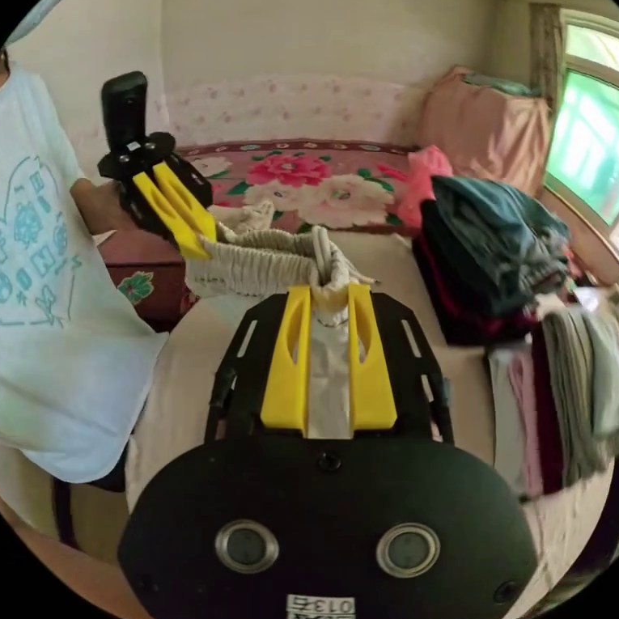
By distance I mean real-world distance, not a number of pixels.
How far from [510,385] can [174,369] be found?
69.6 cm

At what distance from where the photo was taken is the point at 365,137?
66.90 inches

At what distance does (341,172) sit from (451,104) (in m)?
1.13

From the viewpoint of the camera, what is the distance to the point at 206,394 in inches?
15.99

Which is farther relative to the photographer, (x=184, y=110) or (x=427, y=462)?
(x=184, y=110)

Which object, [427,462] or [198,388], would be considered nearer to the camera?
[427,462]

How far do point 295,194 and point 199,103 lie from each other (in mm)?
1733

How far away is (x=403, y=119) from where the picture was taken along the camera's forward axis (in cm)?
148.2

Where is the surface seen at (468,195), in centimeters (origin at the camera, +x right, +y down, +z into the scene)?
(32.9, -23.1, 35.7)

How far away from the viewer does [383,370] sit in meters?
0.07

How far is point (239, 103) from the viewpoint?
1.48 metres

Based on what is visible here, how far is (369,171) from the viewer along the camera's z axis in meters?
1.29

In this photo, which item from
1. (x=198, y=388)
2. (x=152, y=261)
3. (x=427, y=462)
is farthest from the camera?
(x=152, y=261)

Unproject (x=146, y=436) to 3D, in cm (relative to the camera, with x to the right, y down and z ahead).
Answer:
(-32.4, 25.7, 34.7)

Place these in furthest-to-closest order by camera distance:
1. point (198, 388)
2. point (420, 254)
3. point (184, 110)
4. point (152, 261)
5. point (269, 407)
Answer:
point (184, 110), point (152, 261), point (420, 254), point (198, 388), point (269, 407)

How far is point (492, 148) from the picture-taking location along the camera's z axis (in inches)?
35.14

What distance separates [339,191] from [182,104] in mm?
1993

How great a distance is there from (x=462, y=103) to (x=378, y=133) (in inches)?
33.47

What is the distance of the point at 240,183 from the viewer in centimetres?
115.9

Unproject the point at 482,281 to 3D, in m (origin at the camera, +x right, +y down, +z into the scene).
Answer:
(0.334, -0.047, 0.356)

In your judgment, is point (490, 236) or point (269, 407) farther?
point (490, 236)

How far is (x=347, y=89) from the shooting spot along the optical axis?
1.34m

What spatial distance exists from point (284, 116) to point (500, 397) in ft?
7.80
